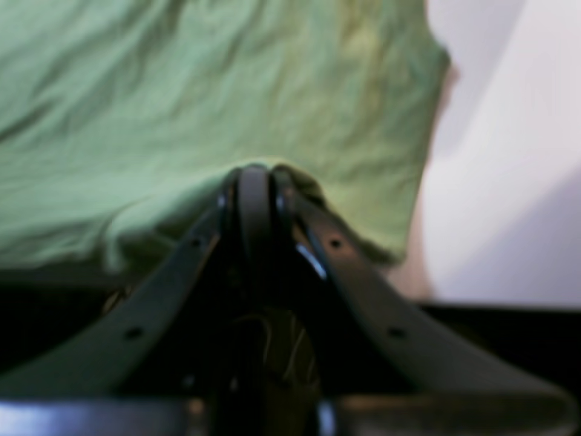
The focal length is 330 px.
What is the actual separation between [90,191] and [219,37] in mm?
169

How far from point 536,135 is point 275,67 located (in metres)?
0.206

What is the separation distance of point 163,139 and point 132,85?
0.204ft

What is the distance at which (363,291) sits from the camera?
6.8 centimetres

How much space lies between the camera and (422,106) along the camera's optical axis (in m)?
0.269

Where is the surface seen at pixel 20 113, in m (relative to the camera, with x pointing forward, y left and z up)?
(0.274, 0.237, 0.092)

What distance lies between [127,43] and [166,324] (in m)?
0.315

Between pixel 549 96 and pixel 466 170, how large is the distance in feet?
0.297

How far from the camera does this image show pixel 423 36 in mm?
288

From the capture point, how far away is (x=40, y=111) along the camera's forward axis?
274mm

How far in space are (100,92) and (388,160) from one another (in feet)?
0.814

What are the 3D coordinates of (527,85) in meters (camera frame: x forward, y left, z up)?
(0.270, -0.184, 0.103)

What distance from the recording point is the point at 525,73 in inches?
10.73

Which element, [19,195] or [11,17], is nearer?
[19,195]

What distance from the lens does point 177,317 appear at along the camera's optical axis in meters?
0.061

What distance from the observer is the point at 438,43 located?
0.285 m

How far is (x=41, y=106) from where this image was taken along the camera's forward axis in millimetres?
275

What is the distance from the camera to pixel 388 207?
0.241 meters

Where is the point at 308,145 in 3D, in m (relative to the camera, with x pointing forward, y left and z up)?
(0.253, -0.013, 0.055)

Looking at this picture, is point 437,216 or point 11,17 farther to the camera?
point 11,17
